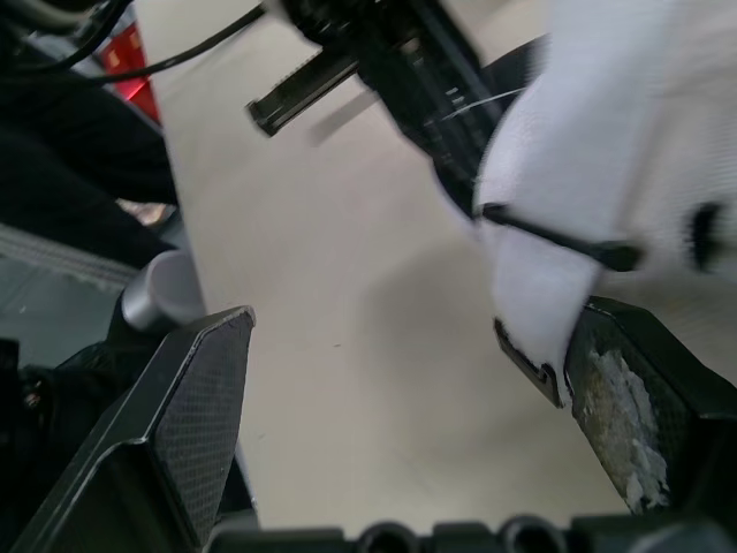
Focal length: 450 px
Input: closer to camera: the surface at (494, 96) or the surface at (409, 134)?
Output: the surface at (494, 96)
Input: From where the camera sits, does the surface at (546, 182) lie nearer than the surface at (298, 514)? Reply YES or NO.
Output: YES
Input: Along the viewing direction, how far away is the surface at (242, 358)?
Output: around 9.6 centimetres
